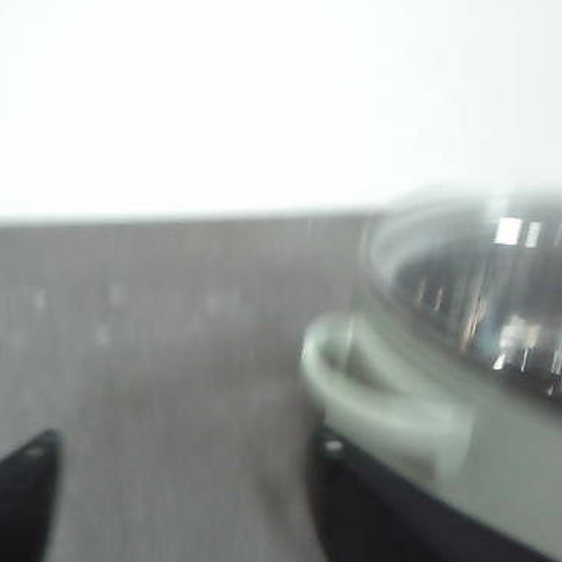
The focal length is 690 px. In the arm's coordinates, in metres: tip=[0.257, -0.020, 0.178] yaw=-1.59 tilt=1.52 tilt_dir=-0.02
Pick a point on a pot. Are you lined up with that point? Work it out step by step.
Pot: pixel (539, 460)
Going straight down, the gripper lands: below the image
Gap right in the image ≈ 0.112 m
Gap up in the image ≈ 0.068 m
Image right, in the arm's axes = (cos(yaw), sin(yaw)) = (cos(-1.59), sin(-1.59)) = (-0.019, -1.000)
Image up, in the arm's axes = (-sin(yaw), cos(yaw)) = (1.000, -0.019)
Move = gap right × image right + gap up × image up = 0.112 × (-0.019, -1.000) + 0.068 × (1.000, -0.019) = (0.066, -0.113) m
New position = tip + move = (0.257, -0.020) + (0.066, -0.113) = (0.323, -0.133) m
Length of the move = √(0.066² + (-0.113)²) = 0.131 m
Lined up (within 0.02 m)? 0.131 ≥ 0.02, so no
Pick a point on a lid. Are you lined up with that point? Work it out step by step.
Lid: pixel (539, 287)
Going straight down, the gripper lands: below the image
Gap right in the image ≈ 0.199 m
Gap up in the image ≈ 0.249 m
Image right, in the arm's axes = (cos(yaw), sin(yaw)) = (cos(-1.59), sin(-1.59)) = (-0.019, -1.000)
Image up, in the arm's axes = (-sin(yaw), cos(yaw)) = (1.000, -0.019)
Move = gap right × image right + gap up × image up = 0.199 × (-0.019, -1.000) + 0.249 × (1.000, -0.019) = (0.245, -0.204) m
New position = tip + move = (0.257, -0.020) + (0.245, -0.204) = (0.502, -0.224) m
Length of the move = √(0.245² + (-0.204)²) = 0.319 m
Lined up (within 0.02 m)? 0.319 ≥ 0.02, so no
